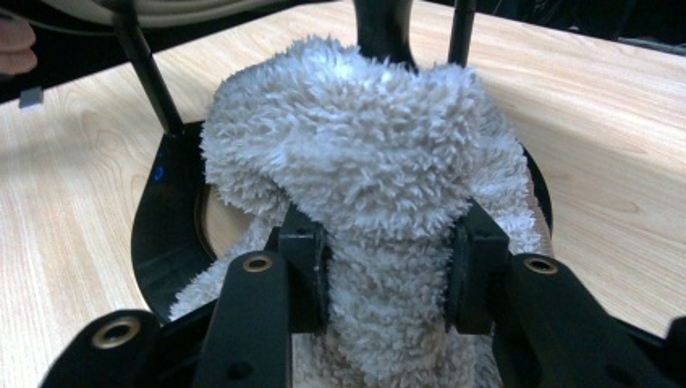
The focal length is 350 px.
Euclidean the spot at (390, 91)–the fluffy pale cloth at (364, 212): 3 cm
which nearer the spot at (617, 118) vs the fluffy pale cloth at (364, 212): the fluffy pale cloth at (364, 212)
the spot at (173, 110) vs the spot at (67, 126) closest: the spot at (173, 110)
